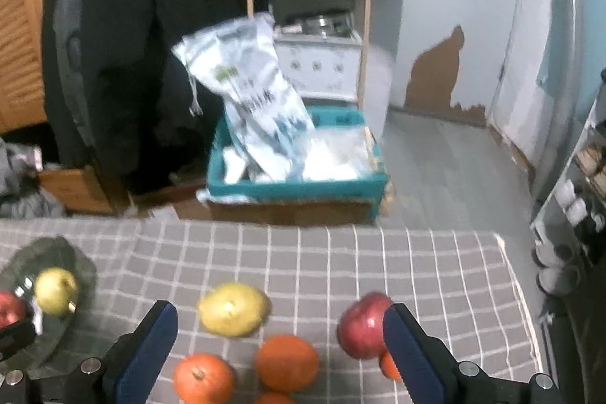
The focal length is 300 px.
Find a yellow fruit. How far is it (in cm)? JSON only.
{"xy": [234, 308], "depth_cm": 30.1}
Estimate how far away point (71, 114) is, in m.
0.557
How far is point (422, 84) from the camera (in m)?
1.356
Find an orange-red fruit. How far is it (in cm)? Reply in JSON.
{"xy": [204, 380], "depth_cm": 25.4}
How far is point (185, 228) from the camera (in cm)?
42.1
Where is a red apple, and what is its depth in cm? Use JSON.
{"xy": [360, 328], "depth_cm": 28.5}
